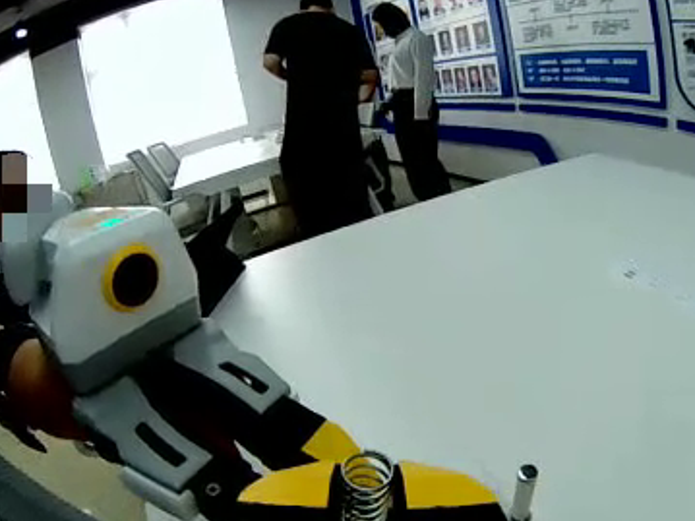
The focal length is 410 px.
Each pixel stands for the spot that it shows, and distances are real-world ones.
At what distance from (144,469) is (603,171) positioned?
105.2 cm

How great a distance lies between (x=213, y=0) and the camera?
369.0 centimetres

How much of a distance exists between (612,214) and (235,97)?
14.208ft

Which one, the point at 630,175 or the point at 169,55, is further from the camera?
the point at 169,55

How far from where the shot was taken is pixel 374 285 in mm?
553

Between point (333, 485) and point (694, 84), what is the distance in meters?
2.330

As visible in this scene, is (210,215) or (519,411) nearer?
(519,411)

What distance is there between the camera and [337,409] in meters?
0.352

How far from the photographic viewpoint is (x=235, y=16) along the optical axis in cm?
384.8

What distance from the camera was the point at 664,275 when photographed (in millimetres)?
411

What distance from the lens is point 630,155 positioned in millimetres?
1931

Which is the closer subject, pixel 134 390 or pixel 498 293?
pixel 134 390

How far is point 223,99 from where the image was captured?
414.3 cm

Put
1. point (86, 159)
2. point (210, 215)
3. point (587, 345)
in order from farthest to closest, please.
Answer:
1. point (86, 159)
2. point (210, 215)
3. point (587, 345)

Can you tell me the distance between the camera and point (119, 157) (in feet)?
12.782

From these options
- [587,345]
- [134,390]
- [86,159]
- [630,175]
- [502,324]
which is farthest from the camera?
[86,159]

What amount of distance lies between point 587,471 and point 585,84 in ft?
8.286

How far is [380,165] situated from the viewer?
252.5cm

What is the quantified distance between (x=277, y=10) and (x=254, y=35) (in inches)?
16.23

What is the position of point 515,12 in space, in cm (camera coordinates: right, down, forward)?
(113.0, -171.9, 225.9)

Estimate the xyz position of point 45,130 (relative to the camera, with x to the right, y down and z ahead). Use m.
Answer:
(-3.329, -1.437, 3.417)

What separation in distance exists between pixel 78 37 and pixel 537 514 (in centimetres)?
502.0

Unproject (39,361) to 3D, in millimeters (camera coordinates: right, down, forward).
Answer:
(-161, 51, 164)
